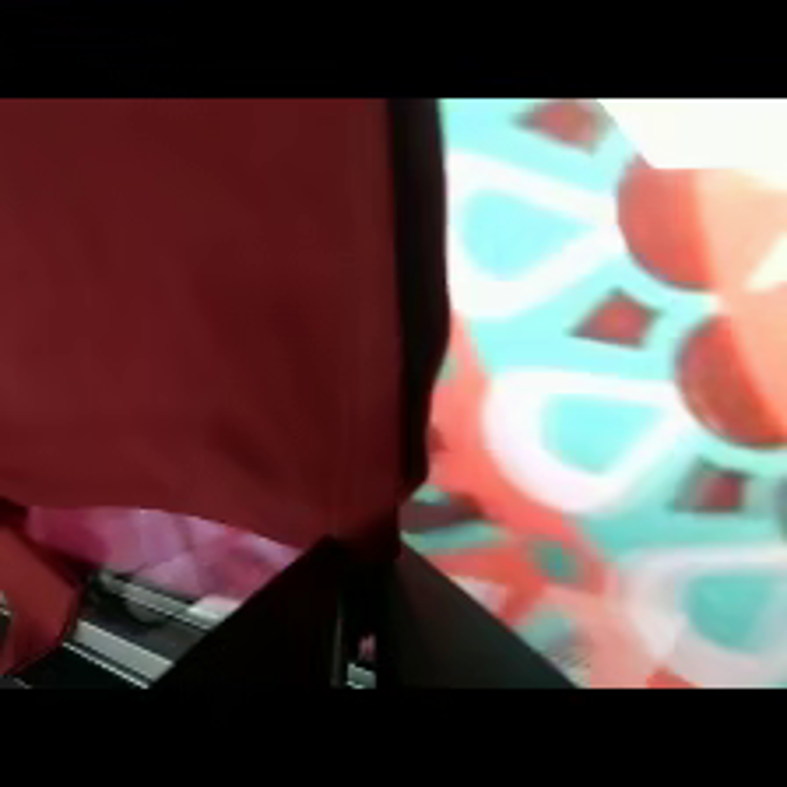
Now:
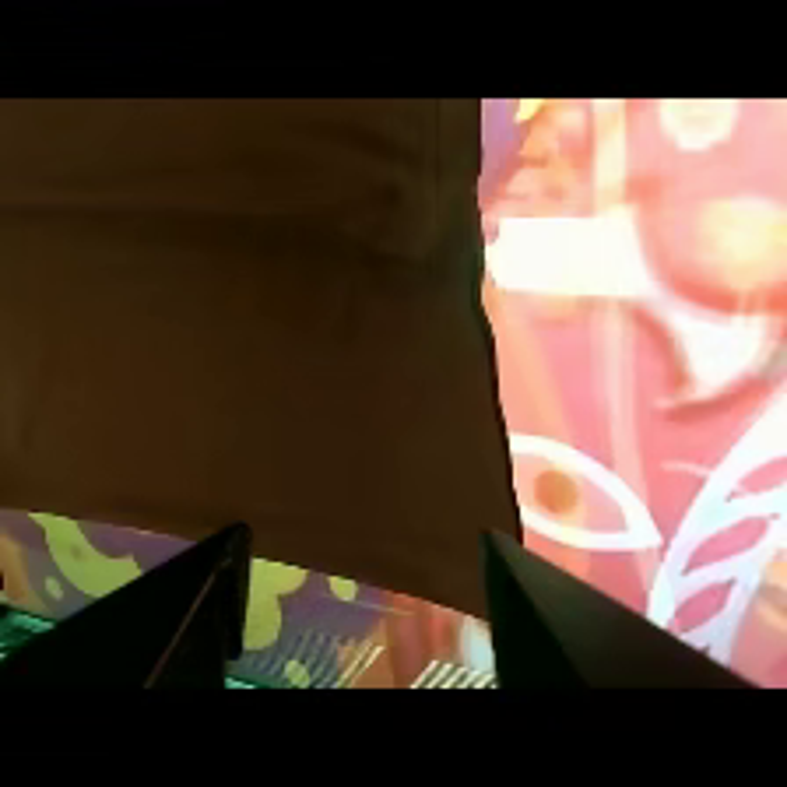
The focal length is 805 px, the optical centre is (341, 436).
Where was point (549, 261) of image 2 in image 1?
out of view
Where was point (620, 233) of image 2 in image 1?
out of view
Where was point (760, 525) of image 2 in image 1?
out of view
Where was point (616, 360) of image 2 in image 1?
out of view
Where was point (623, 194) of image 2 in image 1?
out of view
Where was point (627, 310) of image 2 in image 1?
out of view
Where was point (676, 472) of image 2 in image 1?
out of view
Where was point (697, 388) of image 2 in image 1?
out of view
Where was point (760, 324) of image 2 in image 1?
out of view
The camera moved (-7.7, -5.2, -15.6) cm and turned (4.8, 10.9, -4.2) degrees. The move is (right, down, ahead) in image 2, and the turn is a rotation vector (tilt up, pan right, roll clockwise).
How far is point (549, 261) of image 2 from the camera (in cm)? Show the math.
Match in image 1: out of view, so can't triangulate
Depth ≈ 30.8 cm
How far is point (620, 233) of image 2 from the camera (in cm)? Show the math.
Match in image 1: out of view, so can't triangulate
Depth ≈ 29.2 cm
